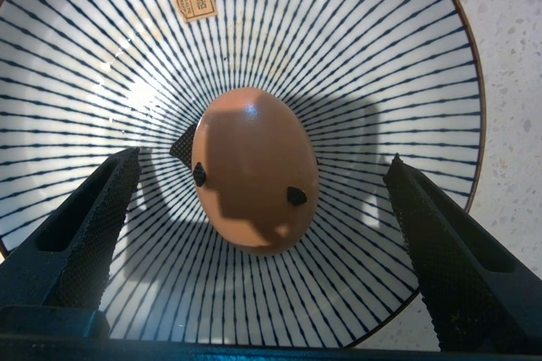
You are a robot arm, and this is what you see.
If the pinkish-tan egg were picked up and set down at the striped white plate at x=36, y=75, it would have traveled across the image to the left.
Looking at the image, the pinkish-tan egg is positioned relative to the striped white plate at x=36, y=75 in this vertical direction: down.
